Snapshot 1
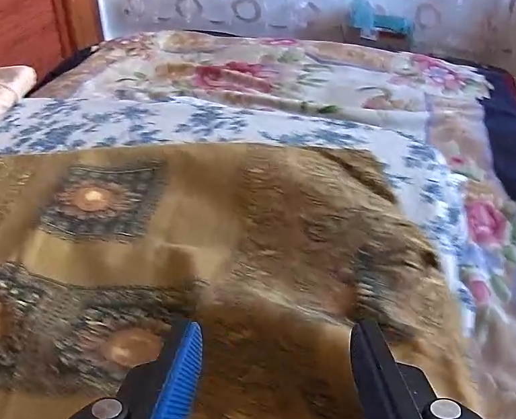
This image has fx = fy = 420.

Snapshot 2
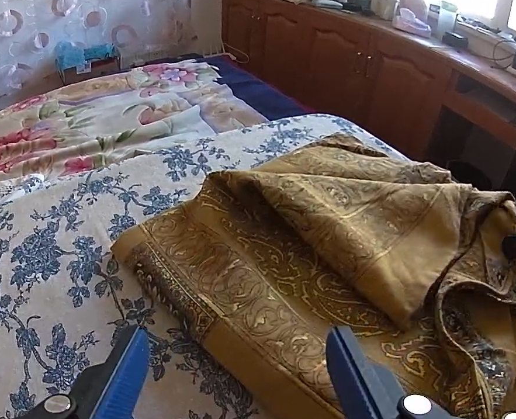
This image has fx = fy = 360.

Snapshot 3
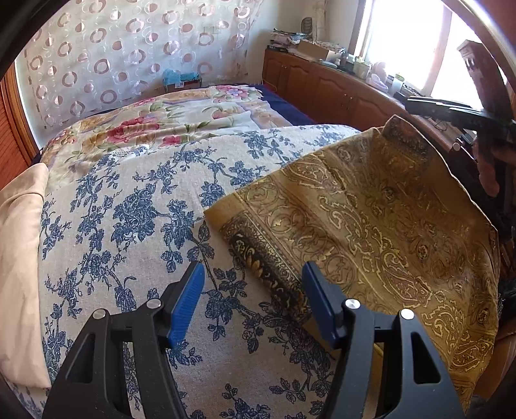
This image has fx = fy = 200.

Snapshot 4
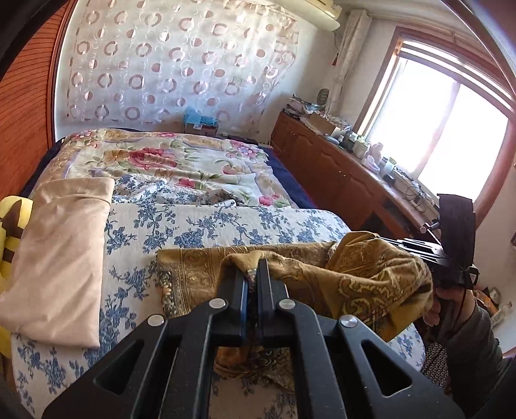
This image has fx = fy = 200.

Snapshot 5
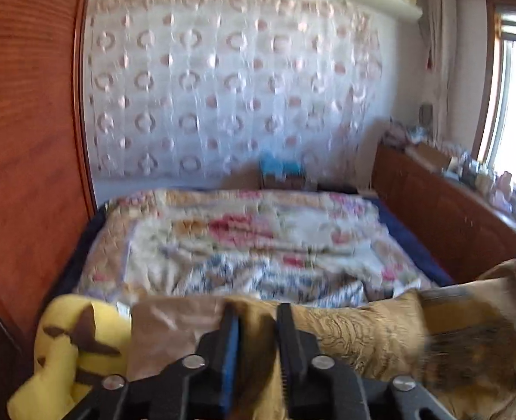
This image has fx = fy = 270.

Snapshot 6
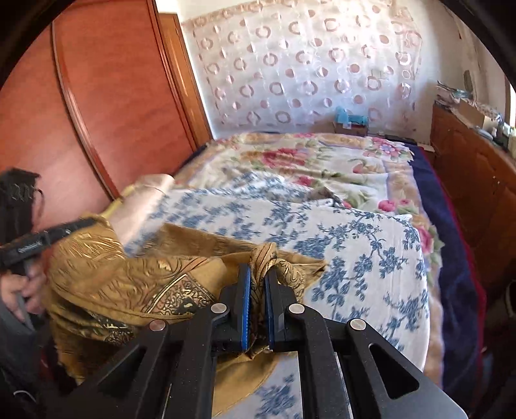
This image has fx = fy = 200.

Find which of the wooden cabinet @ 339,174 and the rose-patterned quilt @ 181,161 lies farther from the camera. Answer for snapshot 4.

The wooden cabinet

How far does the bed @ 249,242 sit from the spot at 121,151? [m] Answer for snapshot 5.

~1.37 meters

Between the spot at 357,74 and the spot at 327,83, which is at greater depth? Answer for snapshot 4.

The spot at 327,83

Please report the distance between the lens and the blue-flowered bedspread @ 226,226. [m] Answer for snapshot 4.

~0.34 meters

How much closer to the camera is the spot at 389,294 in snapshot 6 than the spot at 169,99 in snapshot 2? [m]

0.89 meters

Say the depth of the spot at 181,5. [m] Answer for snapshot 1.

~2.12 meters

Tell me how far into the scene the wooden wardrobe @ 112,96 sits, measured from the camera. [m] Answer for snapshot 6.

~0.68 meters

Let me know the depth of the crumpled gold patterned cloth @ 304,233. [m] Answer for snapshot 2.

~0.25 meters

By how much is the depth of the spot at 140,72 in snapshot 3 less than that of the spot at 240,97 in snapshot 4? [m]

0.62 meters

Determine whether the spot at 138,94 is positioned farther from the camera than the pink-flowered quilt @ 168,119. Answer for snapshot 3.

Yes

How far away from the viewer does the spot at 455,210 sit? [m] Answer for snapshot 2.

~0.27 meters

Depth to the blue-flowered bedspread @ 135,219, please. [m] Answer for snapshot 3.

~0.16 meters

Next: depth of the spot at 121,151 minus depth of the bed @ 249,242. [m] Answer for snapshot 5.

~0.76 meters

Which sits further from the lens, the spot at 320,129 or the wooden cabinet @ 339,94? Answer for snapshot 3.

The wooden cabinet @ 339,94

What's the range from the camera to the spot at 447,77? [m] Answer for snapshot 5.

~1.56 meters

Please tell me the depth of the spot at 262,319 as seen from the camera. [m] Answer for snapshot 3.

~0.12 meters

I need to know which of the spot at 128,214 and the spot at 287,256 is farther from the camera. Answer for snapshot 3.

The spot at 128,214

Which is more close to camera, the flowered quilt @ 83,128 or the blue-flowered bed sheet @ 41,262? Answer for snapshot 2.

The blue-flowered bed sheet

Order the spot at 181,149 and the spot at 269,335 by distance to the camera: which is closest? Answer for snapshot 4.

The spot at 269,335

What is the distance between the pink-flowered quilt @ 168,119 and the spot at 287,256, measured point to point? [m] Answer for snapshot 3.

~0.91 meters

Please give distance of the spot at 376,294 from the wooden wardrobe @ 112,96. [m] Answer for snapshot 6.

~1.26 meters

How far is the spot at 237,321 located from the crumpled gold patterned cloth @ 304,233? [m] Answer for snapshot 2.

~0.08 meters

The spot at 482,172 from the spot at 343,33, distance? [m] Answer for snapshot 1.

~1.49 meters

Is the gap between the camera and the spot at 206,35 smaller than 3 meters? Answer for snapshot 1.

Yes

